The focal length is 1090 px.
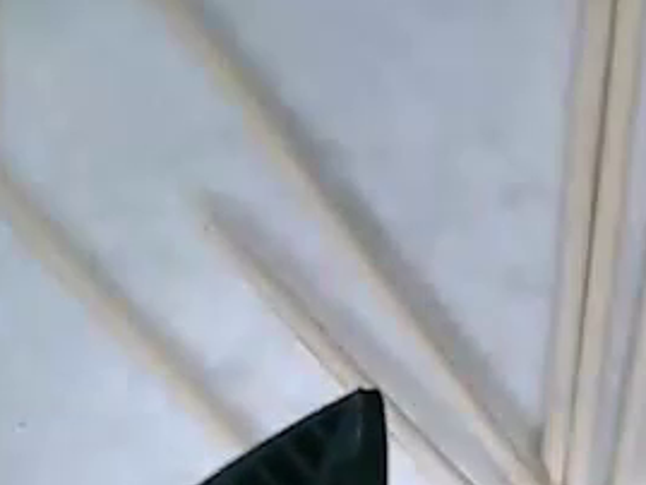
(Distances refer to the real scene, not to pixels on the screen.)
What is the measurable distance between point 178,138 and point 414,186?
0.047 metres

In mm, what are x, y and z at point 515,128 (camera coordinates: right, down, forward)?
(39, -23, 219)

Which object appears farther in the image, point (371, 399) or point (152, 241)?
point (152, 241)

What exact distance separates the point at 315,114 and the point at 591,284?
67mm

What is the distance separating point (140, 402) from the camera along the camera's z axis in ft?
0.745

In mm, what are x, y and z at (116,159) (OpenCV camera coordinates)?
(-39, -16, 215)

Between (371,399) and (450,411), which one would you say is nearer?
(371,399)

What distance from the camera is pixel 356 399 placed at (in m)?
0.136

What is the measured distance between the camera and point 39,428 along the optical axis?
22.7 centimetres

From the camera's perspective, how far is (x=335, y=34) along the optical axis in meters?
0.212

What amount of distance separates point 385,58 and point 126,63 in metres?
0.049

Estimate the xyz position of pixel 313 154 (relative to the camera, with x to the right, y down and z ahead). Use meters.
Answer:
(-0.002, -0.017, 0.217)

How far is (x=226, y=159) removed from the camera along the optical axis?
8.53 inches

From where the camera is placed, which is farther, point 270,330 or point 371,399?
point 270,330

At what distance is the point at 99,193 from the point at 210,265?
0.083ft

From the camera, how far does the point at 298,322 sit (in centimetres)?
22.4

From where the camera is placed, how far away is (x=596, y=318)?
8.86 inches

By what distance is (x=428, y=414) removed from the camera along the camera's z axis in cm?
23.2

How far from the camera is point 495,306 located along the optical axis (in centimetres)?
22.6

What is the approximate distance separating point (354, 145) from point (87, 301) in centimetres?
6.1

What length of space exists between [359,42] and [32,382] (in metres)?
0.094
